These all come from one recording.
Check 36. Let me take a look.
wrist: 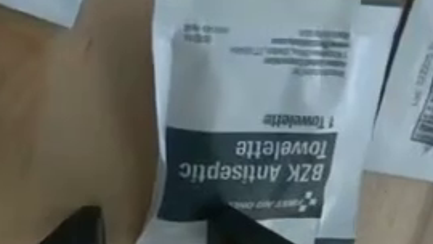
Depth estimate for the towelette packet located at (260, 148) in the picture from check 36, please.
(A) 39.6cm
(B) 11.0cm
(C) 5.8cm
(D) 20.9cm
(B) 11.0cm
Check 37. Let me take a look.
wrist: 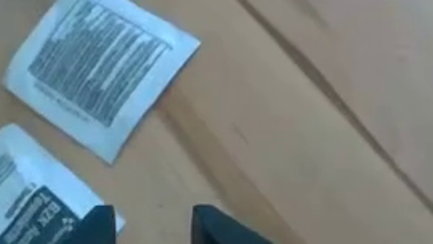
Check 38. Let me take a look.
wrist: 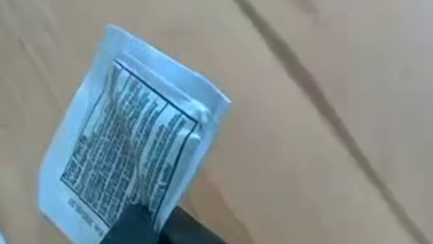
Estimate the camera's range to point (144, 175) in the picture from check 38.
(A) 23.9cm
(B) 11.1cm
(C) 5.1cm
(B) 11.1cm
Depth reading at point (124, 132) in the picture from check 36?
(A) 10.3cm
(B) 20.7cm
(A) 10.3cm
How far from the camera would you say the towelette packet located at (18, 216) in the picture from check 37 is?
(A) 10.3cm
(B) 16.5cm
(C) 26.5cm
(B) 16.5cm
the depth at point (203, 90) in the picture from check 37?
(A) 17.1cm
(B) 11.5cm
(A) 17.1cm
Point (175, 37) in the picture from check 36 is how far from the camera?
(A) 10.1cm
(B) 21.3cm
(A) 10.1cm
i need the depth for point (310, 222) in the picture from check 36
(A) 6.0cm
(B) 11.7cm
(B) 11.7cm
